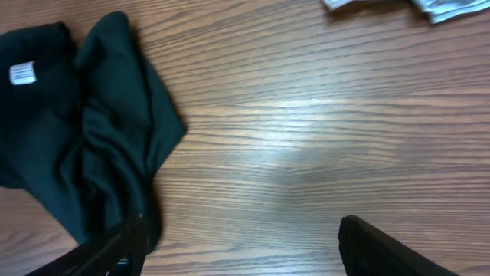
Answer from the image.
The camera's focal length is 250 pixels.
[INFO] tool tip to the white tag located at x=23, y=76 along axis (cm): 21.7
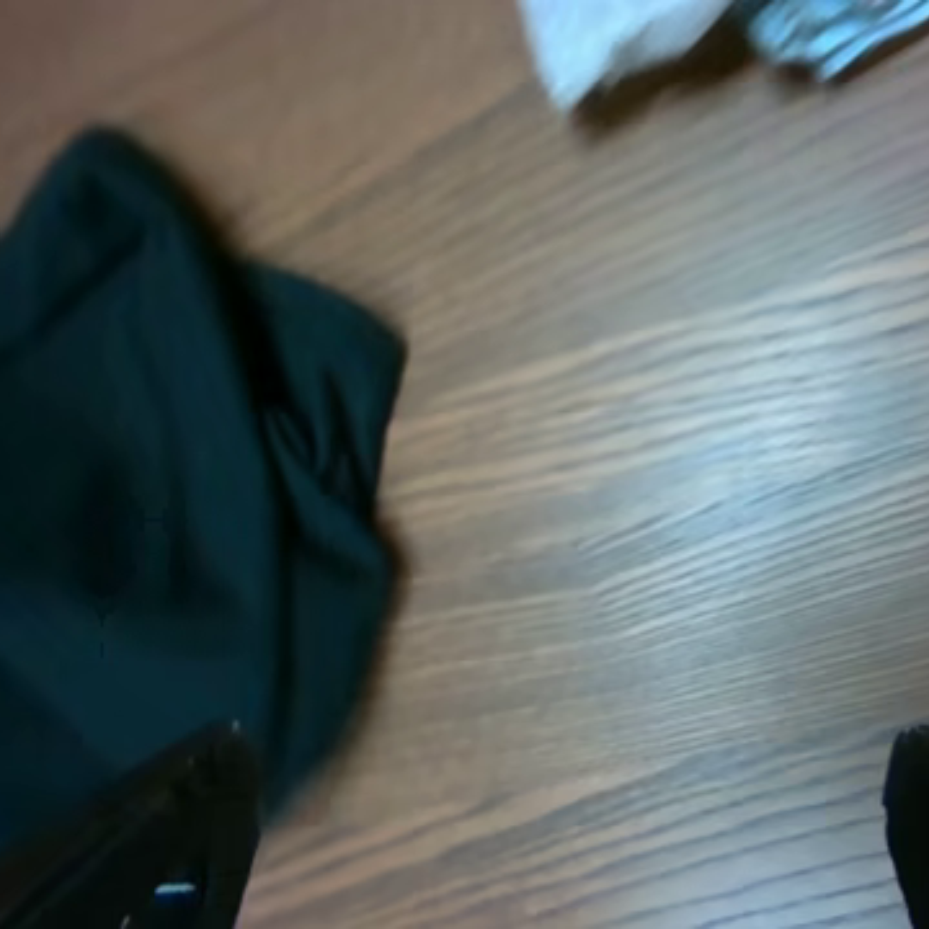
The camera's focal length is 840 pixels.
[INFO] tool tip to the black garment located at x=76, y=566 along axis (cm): 25.9
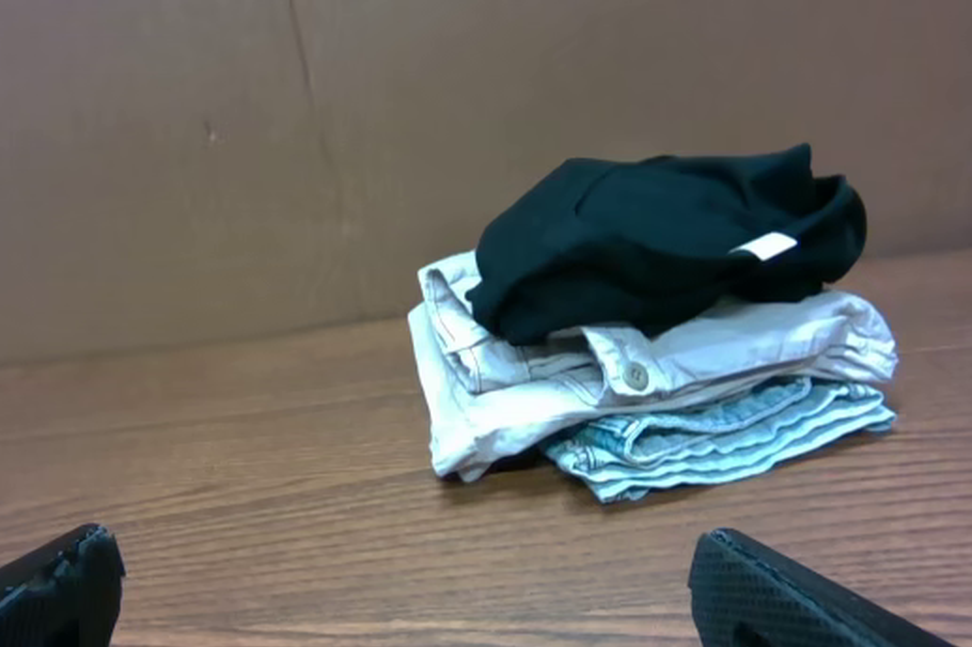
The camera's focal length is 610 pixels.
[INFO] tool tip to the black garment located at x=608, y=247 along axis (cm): 24.9
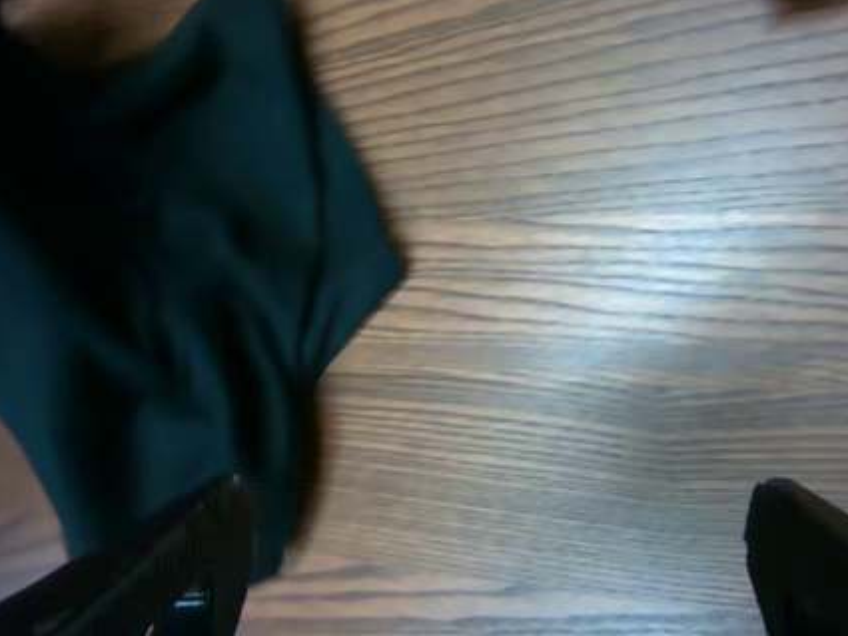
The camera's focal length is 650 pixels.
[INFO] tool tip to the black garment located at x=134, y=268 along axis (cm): 23.0
